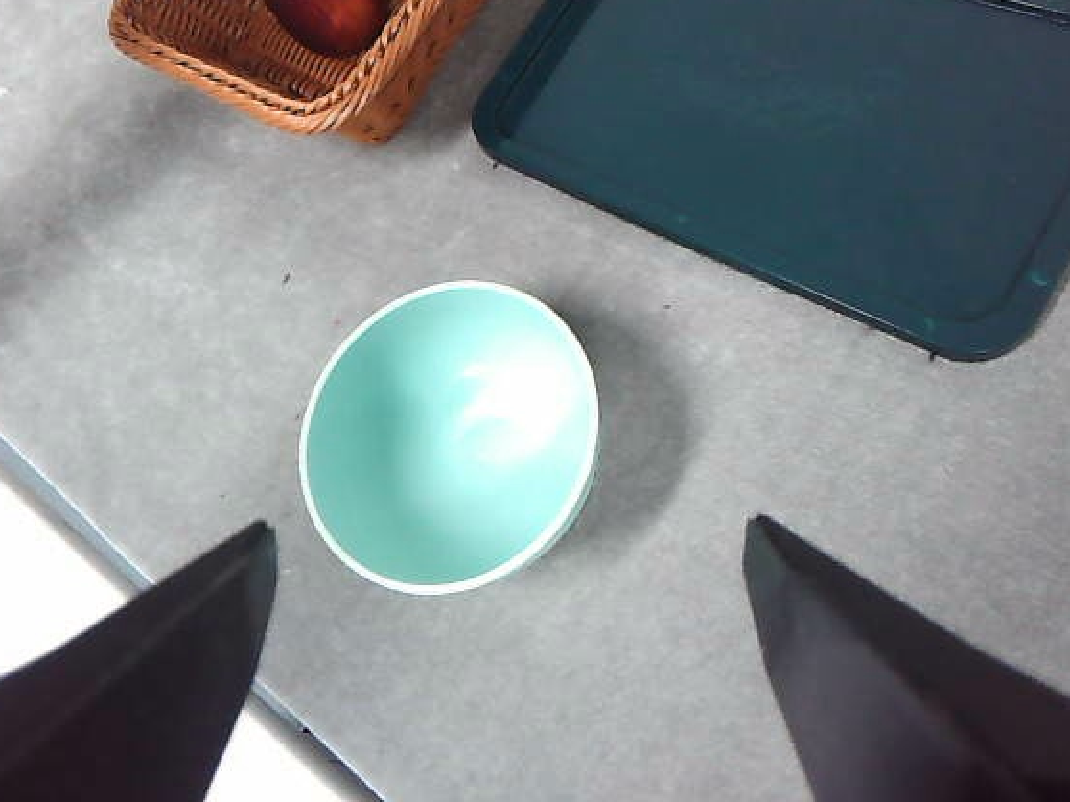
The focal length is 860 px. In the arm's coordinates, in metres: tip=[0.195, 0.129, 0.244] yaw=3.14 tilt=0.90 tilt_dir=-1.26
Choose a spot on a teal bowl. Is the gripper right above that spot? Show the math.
Teal bowl: pixel (449, 438)
Going straight down, the gripper lands at: (730, 688)
Gap right in the image ~ -0.107 m
Gap up in the image ~ 0.102 m
Image right, in the arm's axes = (cos(yaw), sin(yaw)) = (cos(3.14), sin(3.14)) = (-1.000, 0.002)
Image up, in the arm's axes = (-sin(yaw), cos(yaw)) = (-0.002, -1.000)
Move = gap right * image right + gap up * image up = -0.107 * (-1.000, 0.002) + 0.102 * (-0.002, -1.000) = (0.107, -0.102) m
Goal = tip + move = (0.195, 0.129) + (0.107, -0.102) = (0.302, 0.027) m
Length of the move = sqrt(0.107**2 + (-0.102)**2) = 0.148 m
Lined up (within 0.02 m)? 0.148 >= 0.02, so no
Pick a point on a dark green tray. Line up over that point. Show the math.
Dark green tray: pixel (871, 129)
Going straight down, the gripper lands at: (730, 688)
Gap right in the image ~ 0.084 m
Gap up in the image ~ 0.217 m
Image right, in the arm's axes = (cos(yaw), sin(yaw)) = (cos(3.14), sin(3.14)) = (-1.000, 0.002)
Image up, in the arm's axes = (-sin(yaw), cos(yaw)) = (-0.002, -1.000)
Move = gap right * image right + gap up * image up = 0.084 * (-1.000, 0.002) + 0.217 * (-0.002, -1.000) = (-0.084, -0.217) m
Goal = tip + move = (0.195, 0.129) + (-0.084, -0.217) = (0.111, -0.088) m
Length of the move = sqrt((-0.084)**2 + (-0.217)**2) = 0.233 m
Lined up before the move (within 0.02 m)? 0.233 >= 0.02, so no
